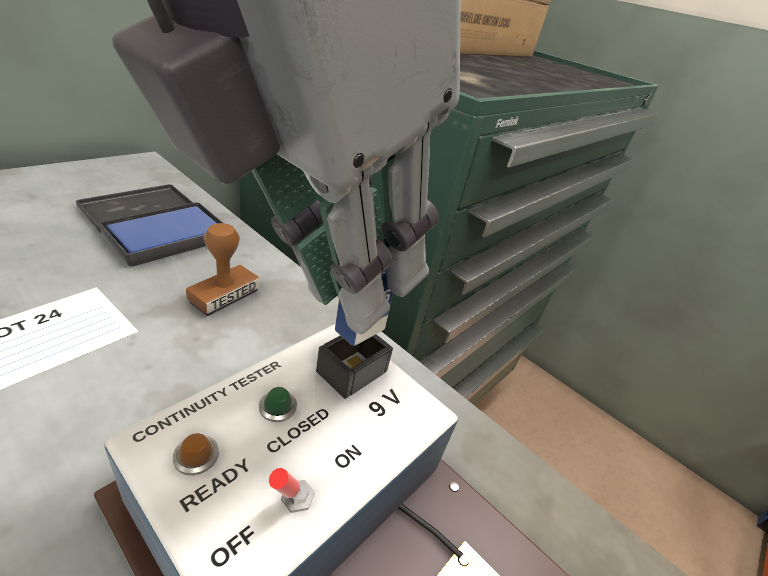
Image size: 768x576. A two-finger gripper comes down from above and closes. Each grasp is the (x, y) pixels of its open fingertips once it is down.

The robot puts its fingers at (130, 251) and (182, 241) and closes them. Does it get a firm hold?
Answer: No

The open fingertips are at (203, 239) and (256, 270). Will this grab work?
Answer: Yes

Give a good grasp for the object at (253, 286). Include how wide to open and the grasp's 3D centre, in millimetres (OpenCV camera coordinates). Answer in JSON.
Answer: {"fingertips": [[195, 274], [245, 242]], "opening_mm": 65, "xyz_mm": [-146, -27, 392]}

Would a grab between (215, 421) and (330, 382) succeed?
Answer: No

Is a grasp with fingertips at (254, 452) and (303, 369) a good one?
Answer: No

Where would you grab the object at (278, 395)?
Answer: [[262, 369], [293, 451]]

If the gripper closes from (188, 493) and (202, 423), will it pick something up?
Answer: Yes

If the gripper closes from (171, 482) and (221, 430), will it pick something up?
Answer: Yes

